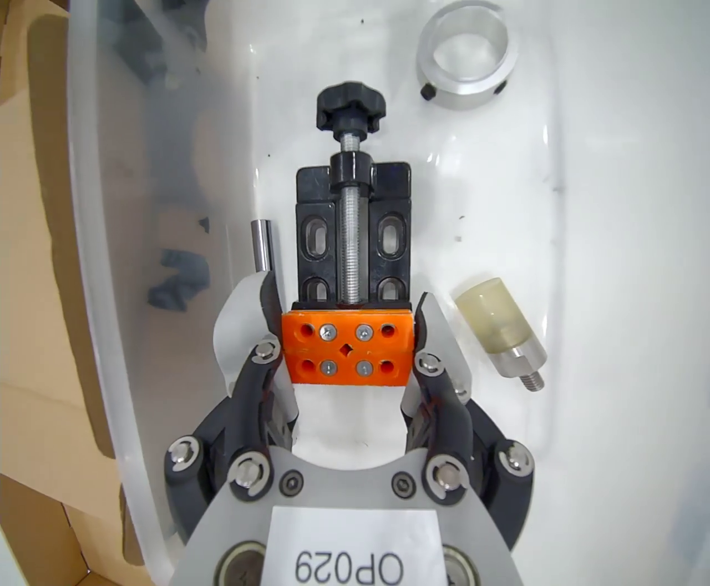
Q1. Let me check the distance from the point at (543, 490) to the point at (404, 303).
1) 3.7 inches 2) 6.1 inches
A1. 2

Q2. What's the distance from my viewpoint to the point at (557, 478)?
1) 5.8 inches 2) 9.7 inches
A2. 1

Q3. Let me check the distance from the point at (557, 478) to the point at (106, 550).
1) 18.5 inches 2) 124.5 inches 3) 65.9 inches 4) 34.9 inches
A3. 1

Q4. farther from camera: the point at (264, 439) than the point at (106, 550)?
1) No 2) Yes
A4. 1

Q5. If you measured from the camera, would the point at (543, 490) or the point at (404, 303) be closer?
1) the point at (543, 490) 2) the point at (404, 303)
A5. 2

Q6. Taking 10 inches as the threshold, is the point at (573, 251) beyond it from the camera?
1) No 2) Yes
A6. 1

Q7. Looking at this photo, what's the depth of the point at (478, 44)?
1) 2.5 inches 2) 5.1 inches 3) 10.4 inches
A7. 2

